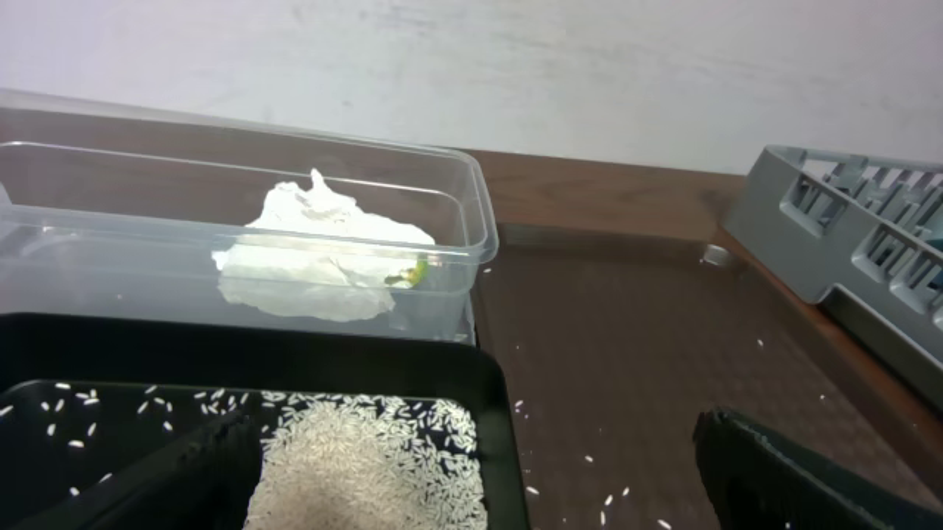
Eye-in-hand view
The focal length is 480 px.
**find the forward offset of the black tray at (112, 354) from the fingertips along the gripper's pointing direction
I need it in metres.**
about 0.133 metres

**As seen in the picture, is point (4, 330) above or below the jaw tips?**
above

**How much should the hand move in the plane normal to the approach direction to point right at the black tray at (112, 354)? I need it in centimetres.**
19.1 centimetres left; 8.0 centimetres down

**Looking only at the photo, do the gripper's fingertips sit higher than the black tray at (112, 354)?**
no

